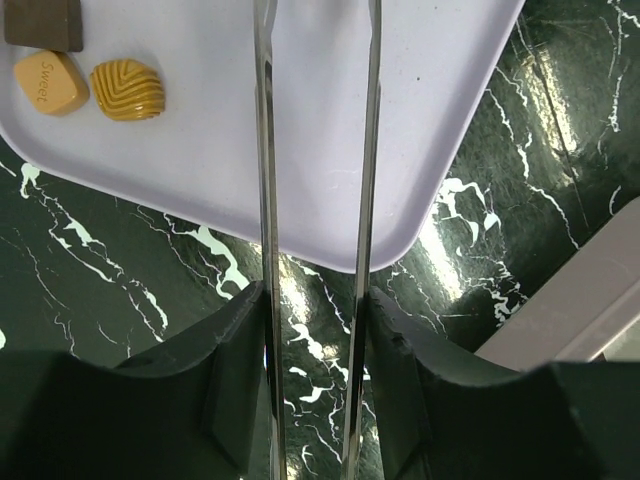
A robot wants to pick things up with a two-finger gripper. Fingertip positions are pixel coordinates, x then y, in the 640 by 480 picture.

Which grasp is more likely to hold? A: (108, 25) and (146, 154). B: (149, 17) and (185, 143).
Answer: A

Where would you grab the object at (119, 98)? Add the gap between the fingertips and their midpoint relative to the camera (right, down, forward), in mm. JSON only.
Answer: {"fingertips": [[122, 46], [135, 134]], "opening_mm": 40, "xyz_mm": [-93, -74, 188]}

